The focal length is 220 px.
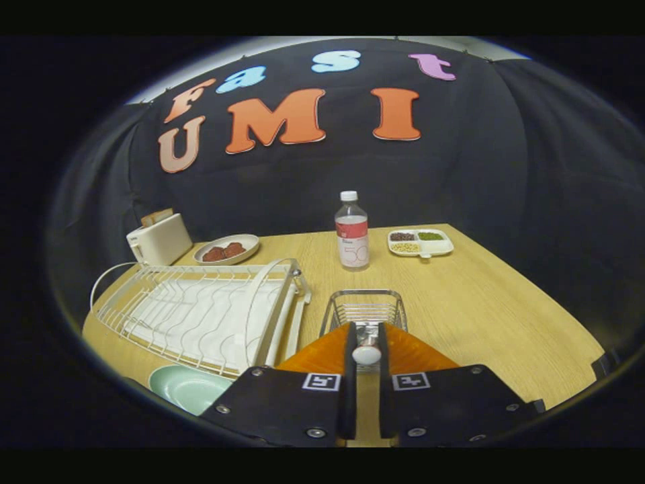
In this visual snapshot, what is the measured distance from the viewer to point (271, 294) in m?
0.372

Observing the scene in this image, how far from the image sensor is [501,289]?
0.293 meters

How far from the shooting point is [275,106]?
1.767 ft

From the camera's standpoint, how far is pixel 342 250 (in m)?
0.411

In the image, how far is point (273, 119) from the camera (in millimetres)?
559

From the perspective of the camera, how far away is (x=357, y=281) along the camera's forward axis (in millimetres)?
393

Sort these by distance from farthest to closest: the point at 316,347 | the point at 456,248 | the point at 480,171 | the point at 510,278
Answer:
the point at 480,171, the point at 456,248, the point at 510,278, the point at 316,347

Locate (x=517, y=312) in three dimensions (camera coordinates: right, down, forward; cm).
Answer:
(30.9, 13.2, 23.3)

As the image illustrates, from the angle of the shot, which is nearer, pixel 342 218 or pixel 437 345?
pixel 437 345

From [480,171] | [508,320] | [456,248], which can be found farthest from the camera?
[480,171]

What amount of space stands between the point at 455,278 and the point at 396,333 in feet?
1.028

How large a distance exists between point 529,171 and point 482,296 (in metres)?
0.555

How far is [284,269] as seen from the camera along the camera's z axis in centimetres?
34.6

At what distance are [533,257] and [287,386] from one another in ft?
2.779

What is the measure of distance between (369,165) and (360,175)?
0.043 metres

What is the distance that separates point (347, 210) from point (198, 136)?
25.49 inches

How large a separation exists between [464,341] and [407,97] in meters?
0.710

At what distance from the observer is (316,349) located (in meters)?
0.104

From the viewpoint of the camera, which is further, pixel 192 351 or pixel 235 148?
pixel 235 148

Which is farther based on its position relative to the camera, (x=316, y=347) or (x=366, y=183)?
(x=366, y=183)

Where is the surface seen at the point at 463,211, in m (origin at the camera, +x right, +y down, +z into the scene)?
(0.445, -0.120, 0.597)

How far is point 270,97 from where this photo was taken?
1.720ft

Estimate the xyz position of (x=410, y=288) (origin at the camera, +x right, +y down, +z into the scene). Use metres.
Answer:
(0.150, 0.092, 0.352)
